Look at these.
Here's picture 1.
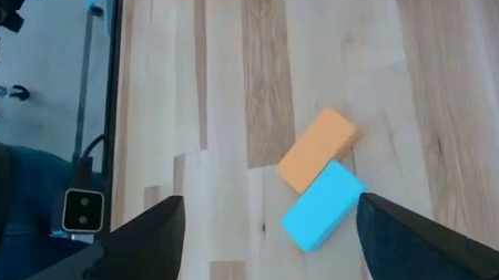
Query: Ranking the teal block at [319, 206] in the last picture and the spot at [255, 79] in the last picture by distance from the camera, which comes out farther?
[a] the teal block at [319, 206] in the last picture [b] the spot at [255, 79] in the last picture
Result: b
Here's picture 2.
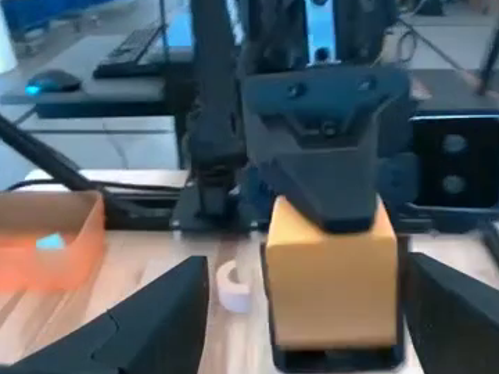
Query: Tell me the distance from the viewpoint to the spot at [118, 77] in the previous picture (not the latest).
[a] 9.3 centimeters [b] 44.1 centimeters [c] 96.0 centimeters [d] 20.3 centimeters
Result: b
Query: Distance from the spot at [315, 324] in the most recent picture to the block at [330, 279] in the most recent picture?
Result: 1.3 centimeters
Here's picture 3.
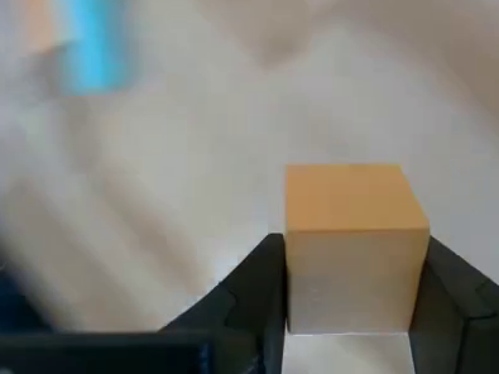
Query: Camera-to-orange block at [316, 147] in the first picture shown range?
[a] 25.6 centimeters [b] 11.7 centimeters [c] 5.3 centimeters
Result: a
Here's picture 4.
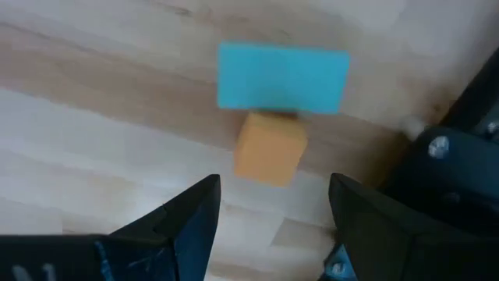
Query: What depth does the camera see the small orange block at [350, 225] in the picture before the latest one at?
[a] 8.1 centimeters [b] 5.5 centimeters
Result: a
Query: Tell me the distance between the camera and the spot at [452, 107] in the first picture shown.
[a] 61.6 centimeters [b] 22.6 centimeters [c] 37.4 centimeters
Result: b
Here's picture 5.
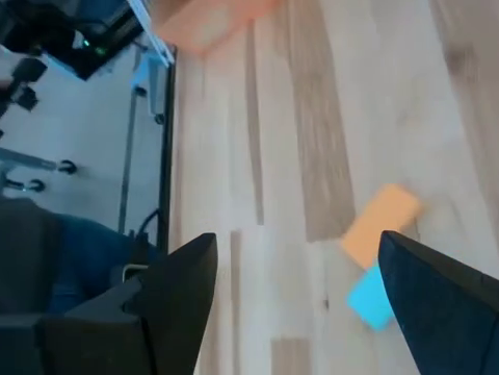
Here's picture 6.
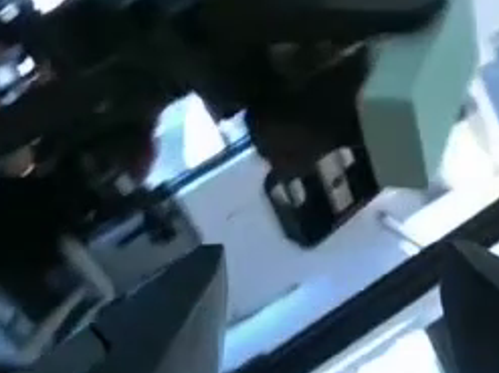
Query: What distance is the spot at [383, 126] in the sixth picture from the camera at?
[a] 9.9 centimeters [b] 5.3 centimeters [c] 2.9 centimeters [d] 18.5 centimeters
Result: d
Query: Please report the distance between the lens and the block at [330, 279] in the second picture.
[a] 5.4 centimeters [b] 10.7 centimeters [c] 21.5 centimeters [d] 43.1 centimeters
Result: b
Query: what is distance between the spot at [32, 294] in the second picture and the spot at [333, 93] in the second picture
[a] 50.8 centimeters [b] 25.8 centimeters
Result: a
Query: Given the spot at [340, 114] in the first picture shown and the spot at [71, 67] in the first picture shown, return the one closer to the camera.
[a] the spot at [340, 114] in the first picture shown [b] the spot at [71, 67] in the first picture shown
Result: a
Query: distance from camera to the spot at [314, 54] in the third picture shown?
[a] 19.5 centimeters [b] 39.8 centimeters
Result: a
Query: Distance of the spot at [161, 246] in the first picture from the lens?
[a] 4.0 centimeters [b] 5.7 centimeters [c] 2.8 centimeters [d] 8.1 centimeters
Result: d
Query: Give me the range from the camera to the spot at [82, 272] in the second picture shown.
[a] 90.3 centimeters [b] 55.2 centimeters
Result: b
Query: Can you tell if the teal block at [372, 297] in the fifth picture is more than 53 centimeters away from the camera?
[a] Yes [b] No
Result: b
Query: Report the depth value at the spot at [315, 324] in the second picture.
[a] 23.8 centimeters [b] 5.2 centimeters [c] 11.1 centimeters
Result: c
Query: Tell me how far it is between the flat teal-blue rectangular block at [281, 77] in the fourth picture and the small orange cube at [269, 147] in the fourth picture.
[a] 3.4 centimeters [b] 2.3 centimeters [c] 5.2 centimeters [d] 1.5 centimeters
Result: a
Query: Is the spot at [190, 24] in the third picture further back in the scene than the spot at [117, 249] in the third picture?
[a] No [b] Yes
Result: a
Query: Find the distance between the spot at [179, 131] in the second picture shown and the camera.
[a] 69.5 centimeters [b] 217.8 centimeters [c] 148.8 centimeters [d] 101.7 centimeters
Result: d
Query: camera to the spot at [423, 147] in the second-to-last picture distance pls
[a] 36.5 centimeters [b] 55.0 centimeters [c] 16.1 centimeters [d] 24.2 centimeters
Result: d
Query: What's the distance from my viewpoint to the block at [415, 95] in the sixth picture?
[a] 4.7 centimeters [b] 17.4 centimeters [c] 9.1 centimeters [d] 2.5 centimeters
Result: b
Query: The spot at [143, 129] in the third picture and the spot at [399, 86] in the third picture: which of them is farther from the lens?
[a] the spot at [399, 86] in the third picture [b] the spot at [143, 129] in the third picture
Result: b
